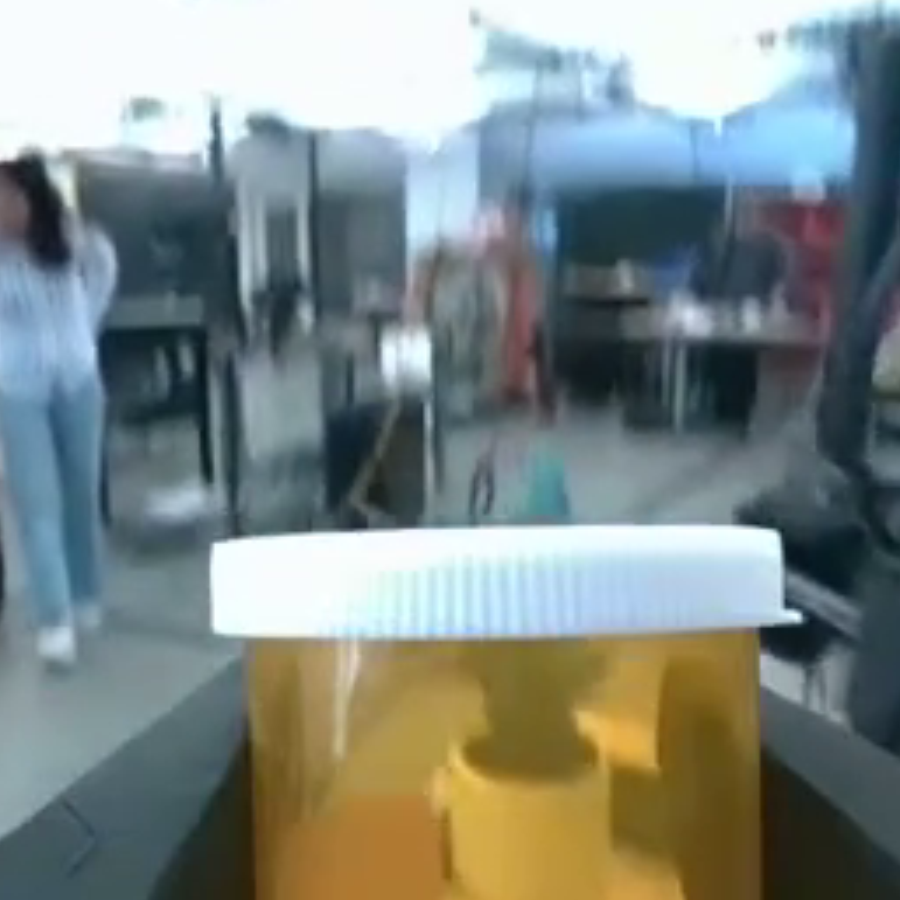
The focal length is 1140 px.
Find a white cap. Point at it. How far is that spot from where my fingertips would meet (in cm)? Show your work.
Where the fingertips would meet: at (483, 710), depth ≈ 11.0 cm
White cap: at (425, 583), depth ≈ 8.2 cm
Forward = object depth - fingertip depth = 8.2 - 11.0 = -2.8 cm
Right of the fingertips ≈ -0.7 cm
Down from the fingertips ≈ -1.4 cm
Straight-line distance = √(forward² + right² + down²) = √((-2.8)² + (-0.7)² + (-1.4)²) = 3.2 cm
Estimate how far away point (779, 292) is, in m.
4.727
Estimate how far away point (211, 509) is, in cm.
454.9
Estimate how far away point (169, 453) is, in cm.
473.6
